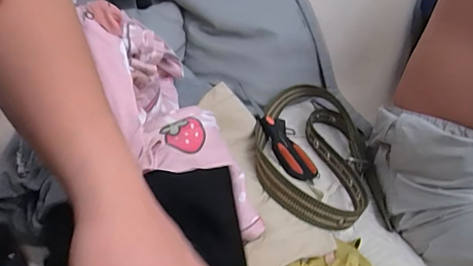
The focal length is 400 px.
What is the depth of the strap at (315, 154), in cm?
64.2
